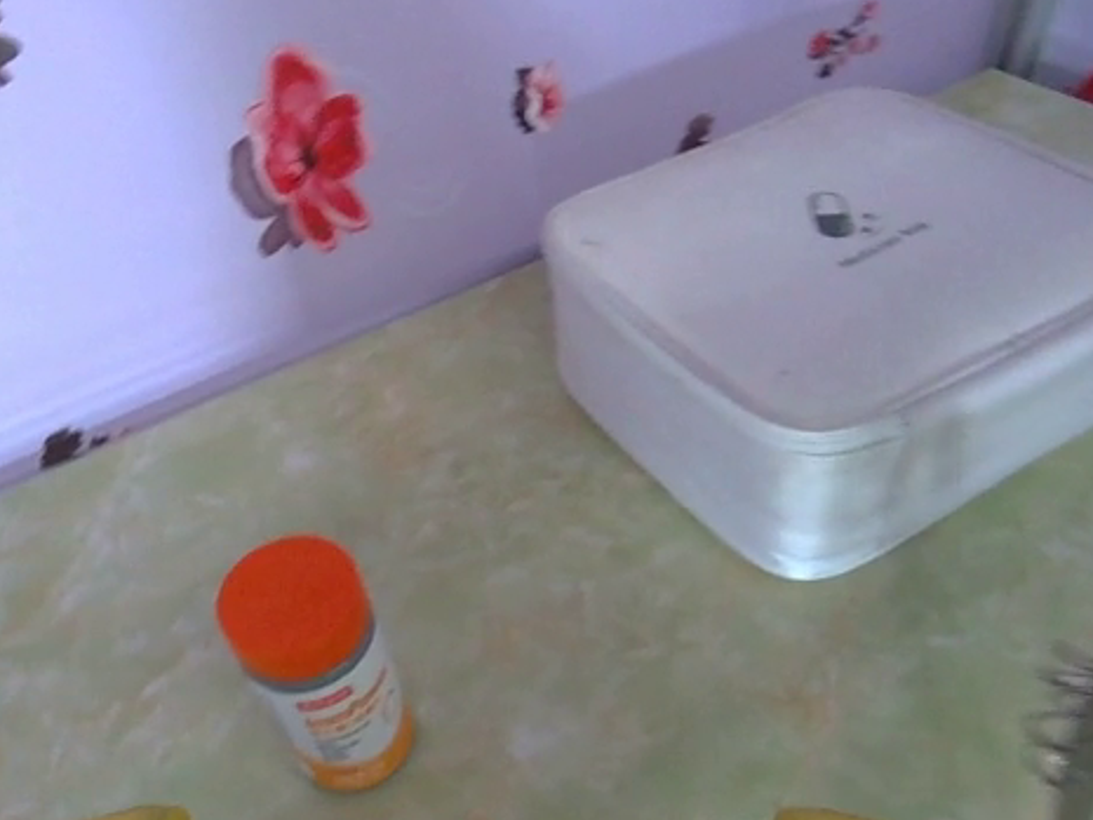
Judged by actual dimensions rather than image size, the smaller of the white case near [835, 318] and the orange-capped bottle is the orange-capped bottle.
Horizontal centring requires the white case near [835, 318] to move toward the left.
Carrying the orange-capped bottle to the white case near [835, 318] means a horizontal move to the right in the frame.
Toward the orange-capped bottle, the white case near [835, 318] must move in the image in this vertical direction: down.
